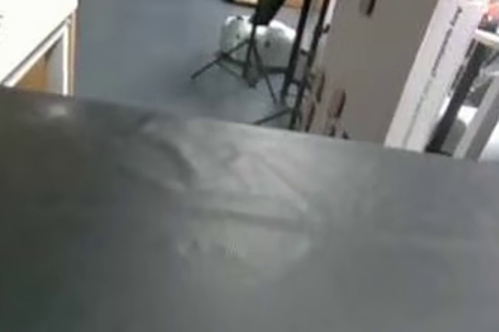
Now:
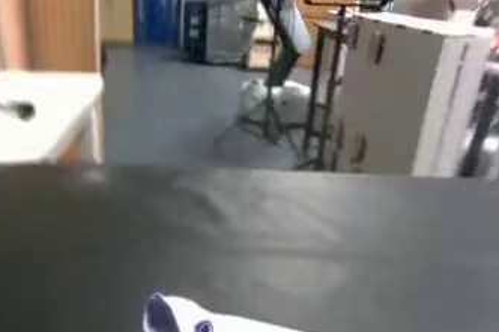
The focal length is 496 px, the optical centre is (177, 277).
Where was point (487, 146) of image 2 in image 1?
[462, 116]
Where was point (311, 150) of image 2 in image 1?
[290, 99]
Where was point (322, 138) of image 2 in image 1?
[302, 88]
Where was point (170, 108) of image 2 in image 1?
[149, 36]
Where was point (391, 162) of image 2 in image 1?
[368, 125]
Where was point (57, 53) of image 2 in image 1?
out of view
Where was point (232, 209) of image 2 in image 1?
[202, 164]
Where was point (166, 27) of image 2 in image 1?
out of view
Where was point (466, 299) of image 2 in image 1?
[427, 287]
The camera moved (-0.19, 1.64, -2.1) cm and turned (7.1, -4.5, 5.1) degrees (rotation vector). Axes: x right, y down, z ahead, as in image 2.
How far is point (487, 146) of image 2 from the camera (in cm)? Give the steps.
Same point in image 1: (462, 116)
Lens distortion: small
Corrected for the turn = (462, 116) rotated by (-7.1, 4.5, -5.1) degrees = (492, 149)
Parallax in x = 492 - 487 = 5 px, too small to triangulate
Depth ≈ 255.0 cm
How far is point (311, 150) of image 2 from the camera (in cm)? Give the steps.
Same point in image 1: (290, 99)
Lens distortion: small
Corrected for the turn = (290, 99) rotated by (-7.1, 4.5, -5.1) degrees = (313, 152)
Parallax in x = 313 - 311 = 2 px, too small to triangulate
Depth ≈ 319.3 cm
